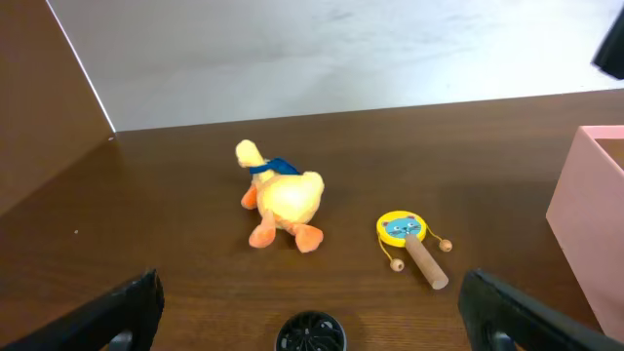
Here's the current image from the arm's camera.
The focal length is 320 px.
Input: If every pixel's x is replaced by image width minus x, does the yellow plush duck @ 285,191 then sit to the right or left of the small wooden rattle drum @ 402,225?
Output: Right.
Input: If a crop box centered on the yellow plush duck @ 285,191 were slid until it was centered on the small wooden rattle drum @ 402,225, would it slide right or left?
Output: Right.
